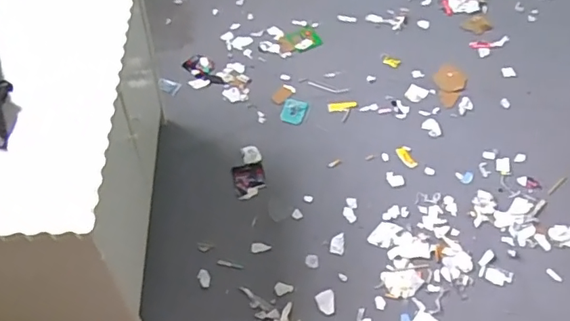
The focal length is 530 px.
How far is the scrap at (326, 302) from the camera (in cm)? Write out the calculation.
Endpoints: (328, 289), (328, 315)
Actual size ≈ 7.2 cm
Size in the image = 315 − 289 = 26 px
Distance from the camera = focal length × actual size ÷ size in the image = 530 × 7.2 ÷ 26 = 146.8 cm
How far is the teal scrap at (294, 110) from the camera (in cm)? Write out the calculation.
Endpoints: (298, 99), (290, 124)
Actual size ≈ 8.8 cm
Size in the image = √((298 − 290)² + (124 − 99)²) = 26 px
Distance from the camera = focal length × actual size ÷ size in the image = 530 × 8.8 ÷ 26 = 179.4 cm
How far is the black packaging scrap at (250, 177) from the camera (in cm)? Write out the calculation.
Endpoints: (232, 182), (265, 175)
Actual size ≈ 10.5 cm
Size in the image = √((265 − 232)² + (182 − 175)²) = 34 px
Distance from the camera = focal length × actual size ÷ size in the image = 530 × 10.5 ÷ 34 = 163.7 cm
